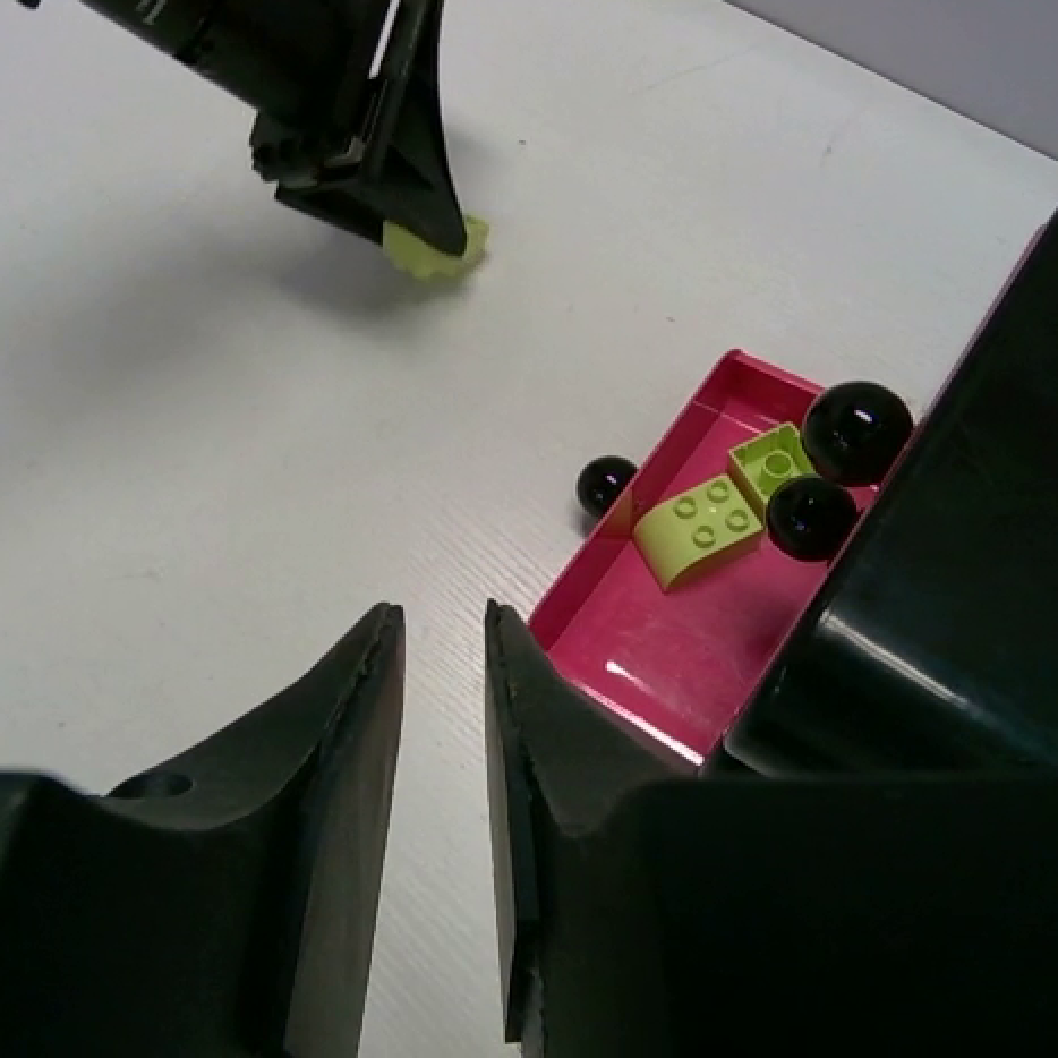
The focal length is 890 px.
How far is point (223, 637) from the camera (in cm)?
41.4
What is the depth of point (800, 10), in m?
0.529
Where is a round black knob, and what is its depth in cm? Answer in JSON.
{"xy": [608, 474], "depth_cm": 39.1}
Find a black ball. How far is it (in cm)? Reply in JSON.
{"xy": [859, 422], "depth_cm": 24.9}
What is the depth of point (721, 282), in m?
0.467
